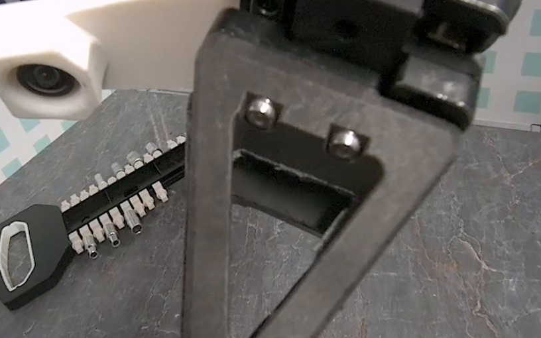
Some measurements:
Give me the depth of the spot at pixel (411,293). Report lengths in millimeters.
388 millimeters.

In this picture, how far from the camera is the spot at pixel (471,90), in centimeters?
10.8 centimeters.

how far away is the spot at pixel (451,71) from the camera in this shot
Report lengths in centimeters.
10.9 centimeters.

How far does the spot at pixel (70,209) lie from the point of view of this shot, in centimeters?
48.9 centimeters.

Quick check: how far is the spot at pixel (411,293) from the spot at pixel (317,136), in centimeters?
31.8 centimeters.

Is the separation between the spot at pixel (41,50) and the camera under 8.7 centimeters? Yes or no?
No.

